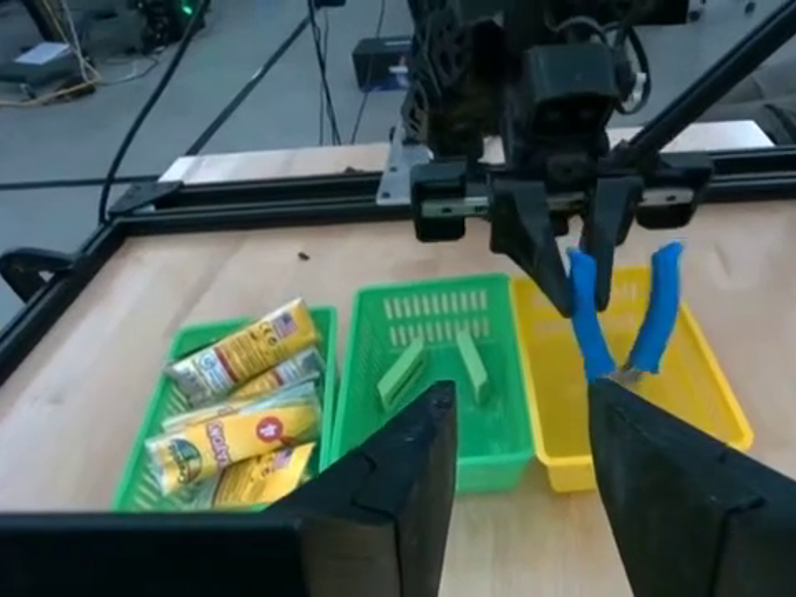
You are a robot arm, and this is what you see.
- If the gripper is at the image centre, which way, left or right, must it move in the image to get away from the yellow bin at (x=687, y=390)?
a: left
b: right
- a
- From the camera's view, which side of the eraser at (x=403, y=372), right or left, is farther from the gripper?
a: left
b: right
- a
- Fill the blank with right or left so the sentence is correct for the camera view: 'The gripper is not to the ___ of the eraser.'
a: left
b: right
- a
